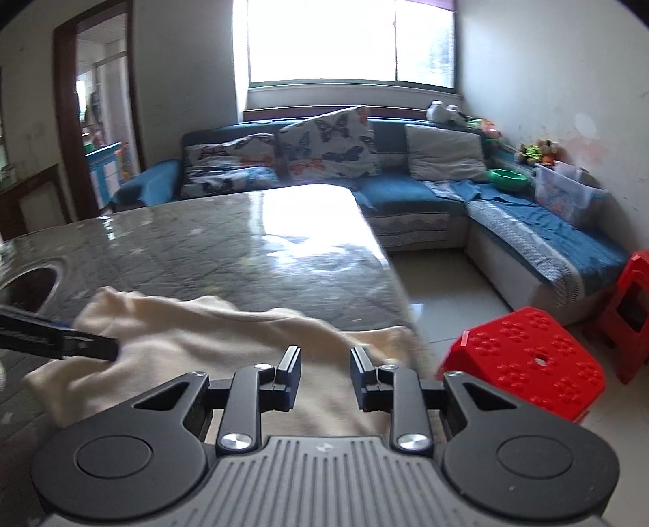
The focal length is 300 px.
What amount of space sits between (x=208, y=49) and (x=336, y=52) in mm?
1255

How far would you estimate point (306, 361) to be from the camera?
0.665ft

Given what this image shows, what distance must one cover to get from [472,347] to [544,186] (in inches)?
59.33

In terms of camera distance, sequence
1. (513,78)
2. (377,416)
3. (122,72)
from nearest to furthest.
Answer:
(377,416) < (513,78) < (122,72)

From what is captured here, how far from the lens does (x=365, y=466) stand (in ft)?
0.163

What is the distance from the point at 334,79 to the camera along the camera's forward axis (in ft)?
7.705

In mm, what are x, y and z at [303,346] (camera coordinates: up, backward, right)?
(-47, -212, -16)

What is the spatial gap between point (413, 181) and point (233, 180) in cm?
109.0

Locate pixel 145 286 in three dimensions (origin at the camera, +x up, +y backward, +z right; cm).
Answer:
(-0.7, -31.5, -21.5)

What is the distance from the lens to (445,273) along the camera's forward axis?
1515 millimetres

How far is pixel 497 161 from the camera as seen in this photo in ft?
6.085

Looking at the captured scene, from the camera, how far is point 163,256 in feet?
1.230

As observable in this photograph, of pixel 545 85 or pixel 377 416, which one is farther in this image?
pixel 545 85

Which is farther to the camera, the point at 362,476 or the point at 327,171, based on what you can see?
the point at 327,171

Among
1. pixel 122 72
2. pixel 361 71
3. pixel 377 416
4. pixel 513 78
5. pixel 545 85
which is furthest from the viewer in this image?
pixel 122 72

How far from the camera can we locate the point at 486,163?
189.6 centimetres

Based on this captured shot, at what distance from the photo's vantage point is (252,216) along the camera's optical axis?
0.473 meters

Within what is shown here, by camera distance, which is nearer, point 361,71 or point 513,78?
point 513,78

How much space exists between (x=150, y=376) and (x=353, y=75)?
297.5cm

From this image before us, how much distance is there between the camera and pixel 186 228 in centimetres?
44.7

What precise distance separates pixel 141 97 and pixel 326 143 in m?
1.447

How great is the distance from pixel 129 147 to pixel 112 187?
103.3 centimetres

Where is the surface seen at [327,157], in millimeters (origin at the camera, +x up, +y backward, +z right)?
(778, -1792, 19)
